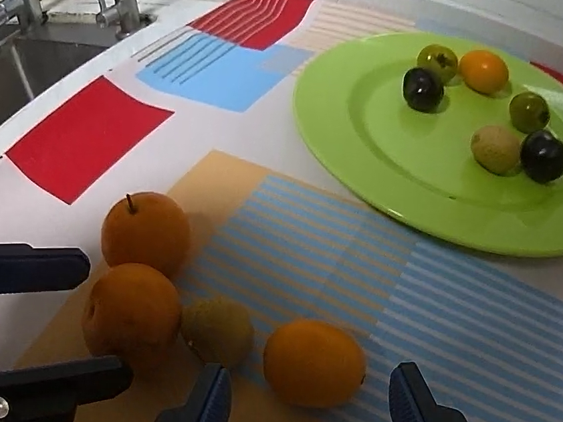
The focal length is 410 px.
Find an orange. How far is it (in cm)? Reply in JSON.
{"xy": [312, 364], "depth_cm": 13.1}
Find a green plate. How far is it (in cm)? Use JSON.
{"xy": [409, 162], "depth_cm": 21.7}
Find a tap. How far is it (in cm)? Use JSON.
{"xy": [123, 11], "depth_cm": 35.8}
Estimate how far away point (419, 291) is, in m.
0.17
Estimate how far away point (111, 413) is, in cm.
14.1
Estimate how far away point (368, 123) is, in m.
0.23
